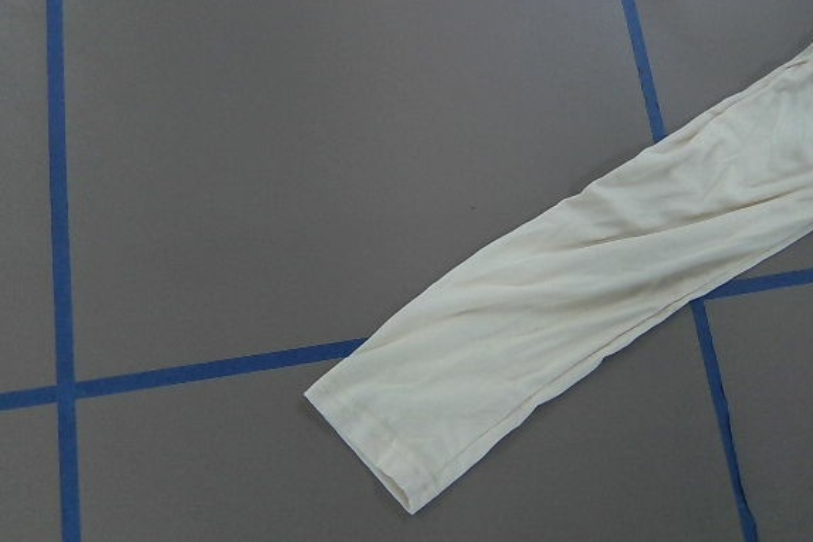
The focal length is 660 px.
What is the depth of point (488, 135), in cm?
45.6
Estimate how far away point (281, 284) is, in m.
0.41
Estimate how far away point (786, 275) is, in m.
0.46
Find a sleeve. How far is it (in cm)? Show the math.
Pixel: (525, 318)
Edge pixels: (610, 173), (700, 296)
Apparent size = sqrt((700 - 610)^2 + (296 - 173)^2) = 152 px
Physical size: about 10.3 cm
Depth = focal length * physical size / apparent size = 660 * 10.3 / 152 = 44.7 cm
